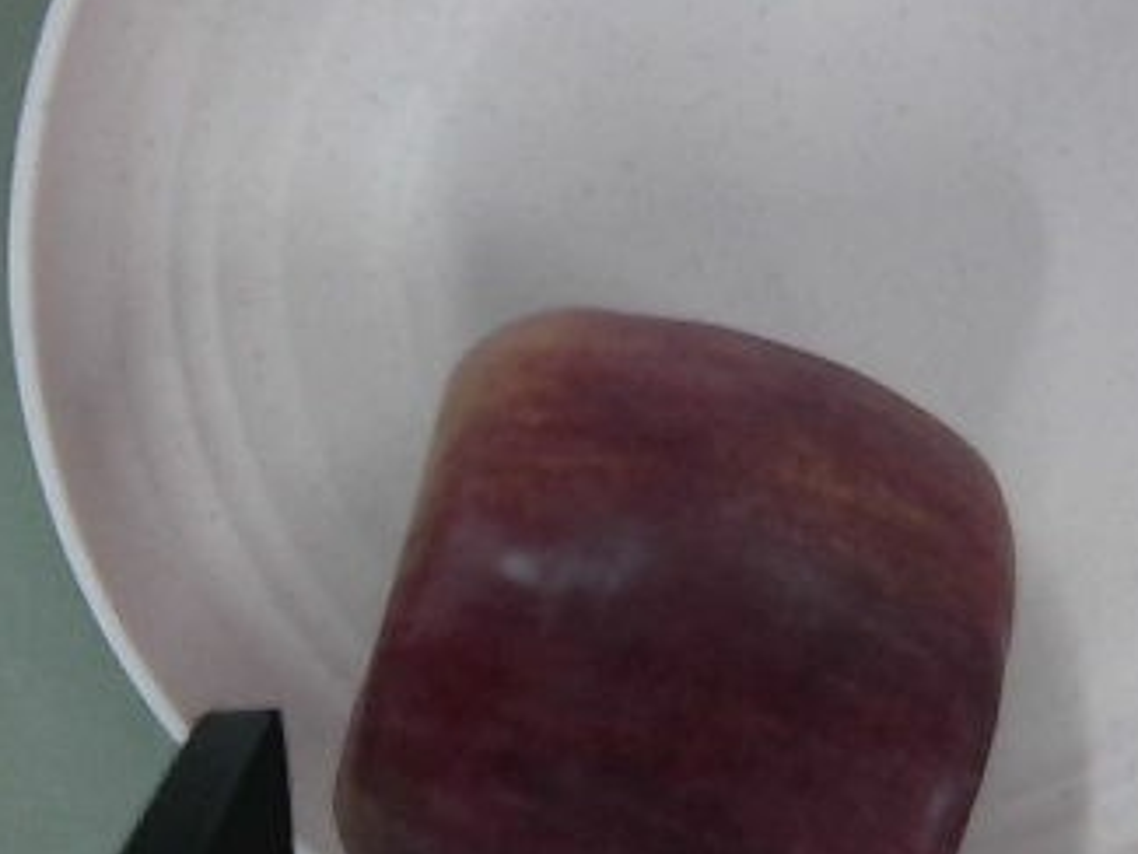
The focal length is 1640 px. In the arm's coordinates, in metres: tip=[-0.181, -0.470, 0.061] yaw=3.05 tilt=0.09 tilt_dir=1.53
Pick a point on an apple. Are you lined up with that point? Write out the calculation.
Apple: pixel (674, 726)
Spot straight below the gripper: (777, 747)
Error right in the picture ~ -0.010 m
Error up in the picture ~ 0.007 m
Picture right, in the arm's axes = (cos(yaw), sin(yaw)) = (cos(3.05), sin(3.05)) = (-0.996, 0.091)
Picture up, in the arm's axes = (-sin(yaw), cos(yaw)) = (-0.091, -0.996)
Move = error right * picture right + error up * picture up = -0.010 * (-0.996, 0.091) + 0.007 * (-0.091, -0.996) = (0.009, -0.008) m
New position = tip + move = (-0.181, -0.470) + (0.009, -0.008) = (-0.172, -0.478) m
Distance to move = sqrt(0.009**2 + (-0.008)**2) = 0.012 m
Lined up (within 0.02 m)? 0.012 < 0.02, so yes
